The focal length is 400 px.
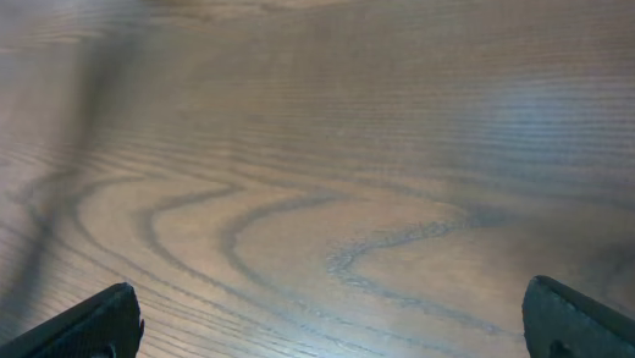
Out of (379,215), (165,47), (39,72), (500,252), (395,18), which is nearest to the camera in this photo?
(500,252)

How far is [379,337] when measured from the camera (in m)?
0.234

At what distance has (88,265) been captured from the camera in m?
0.362

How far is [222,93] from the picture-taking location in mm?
367

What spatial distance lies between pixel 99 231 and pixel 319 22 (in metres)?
0.279

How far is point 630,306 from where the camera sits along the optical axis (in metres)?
0.189

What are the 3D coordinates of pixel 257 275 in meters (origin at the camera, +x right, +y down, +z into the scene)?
(-0.043, 0.068, 0.284)

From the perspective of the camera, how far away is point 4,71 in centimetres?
59.5

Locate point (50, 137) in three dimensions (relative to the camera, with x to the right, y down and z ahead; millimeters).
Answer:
(-317, -50, 469)

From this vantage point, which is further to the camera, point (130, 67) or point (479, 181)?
point (130, 67)

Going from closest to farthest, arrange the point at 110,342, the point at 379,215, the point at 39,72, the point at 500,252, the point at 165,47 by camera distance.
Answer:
the point at 110,342, the point at 500,252, the point at 379,215, the point at 165,47, the point at 39,72

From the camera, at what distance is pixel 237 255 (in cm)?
29.7

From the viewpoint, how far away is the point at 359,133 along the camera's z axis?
0.288 metres

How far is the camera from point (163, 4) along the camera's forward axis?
0.471 m

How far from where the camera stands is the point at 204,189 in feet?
1.096

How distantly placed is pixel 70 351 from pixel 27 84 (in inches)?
24.07

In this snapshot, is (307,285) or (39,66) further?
(39,66)

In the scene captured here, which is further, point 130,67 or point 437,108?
point 130,67

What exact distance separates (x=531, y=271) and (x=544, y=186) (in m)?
0.049

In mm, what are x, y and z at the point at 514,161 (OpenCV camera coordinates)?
(118, -10, 235)

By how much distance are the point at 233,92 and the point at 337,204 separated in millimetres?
158

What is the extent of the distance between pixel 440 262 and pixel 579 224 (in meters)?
0.076

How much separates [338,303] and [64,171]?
13.81 inches
